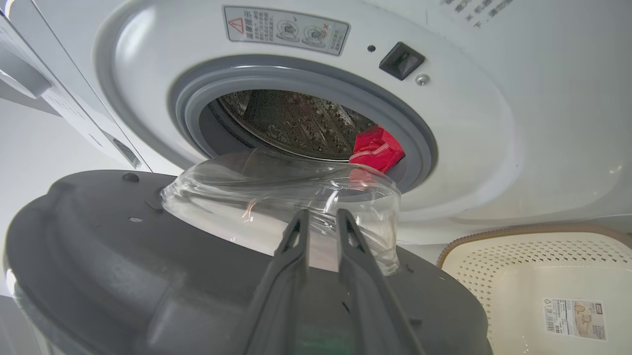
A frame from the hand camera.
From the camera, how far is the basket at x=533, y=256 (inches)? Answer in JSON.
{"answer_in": 15.8}
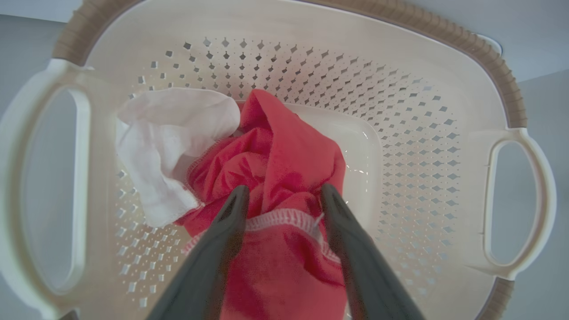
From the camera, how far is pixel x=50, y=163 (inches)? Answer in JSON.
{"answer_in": 8.5}
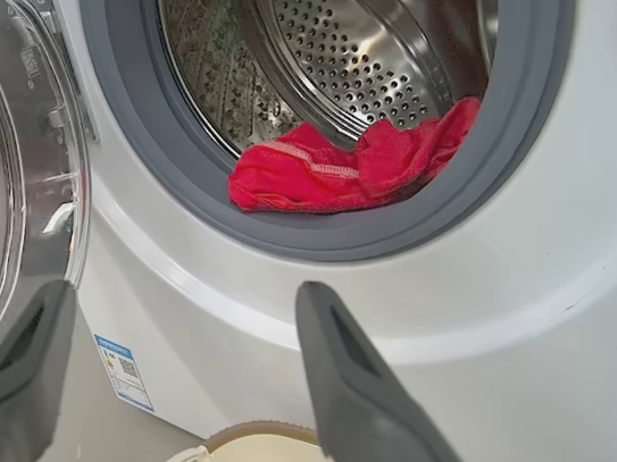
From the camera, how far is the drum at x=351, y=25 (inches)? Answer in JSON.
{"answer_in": 27.2}
